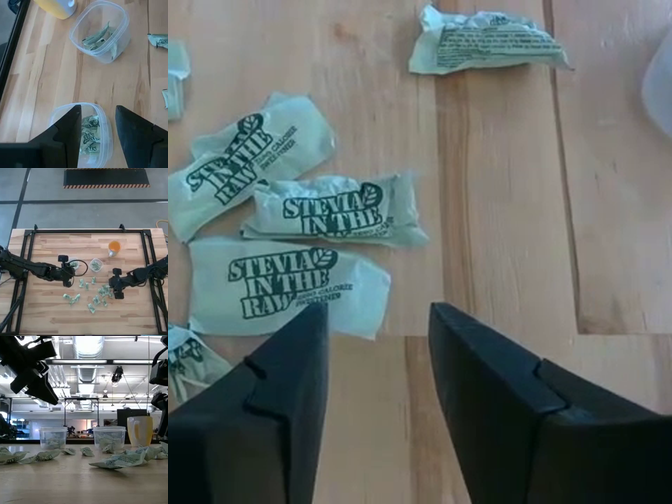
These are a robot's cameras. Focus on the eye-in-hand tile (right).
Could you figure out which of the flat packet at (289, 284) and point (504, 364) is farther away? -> flat packet at (289, 284)
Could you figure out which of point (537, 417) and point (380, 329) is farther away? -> point (380, 329)
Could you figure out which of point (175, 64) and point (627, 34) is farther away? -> point (627, 34)
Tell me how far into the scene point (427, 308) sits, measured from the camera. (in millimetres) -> 147
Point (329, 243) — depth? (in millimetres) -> 140
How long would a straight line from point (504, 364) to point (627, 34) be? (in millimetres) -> 161
